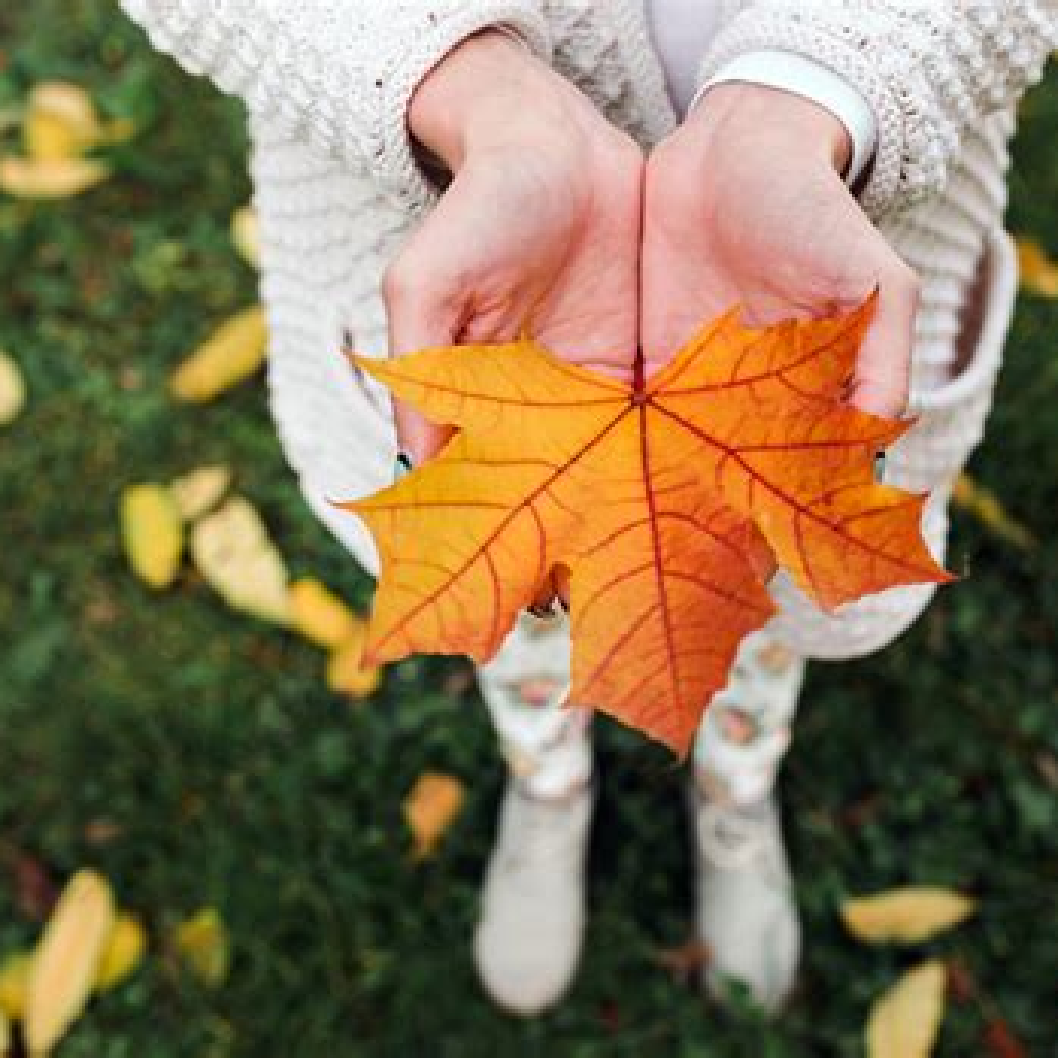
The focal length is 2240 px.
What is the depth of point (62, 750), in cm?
232.7
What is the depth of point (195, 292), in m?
2.699
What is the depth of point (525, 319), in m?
1.505
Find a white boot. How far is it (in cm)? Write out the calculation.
Pixel: (535, 898)
Edges: (519, 1014), (550, 798)
Apparent span = √((550 − 519)² + (1014 − 798)²) = 218 px
True span ≈ 21.0 cm
Depth = focal length × true span ÷ apparent span = 2240 × 21.0 ÷ 218 = 215.8 cm
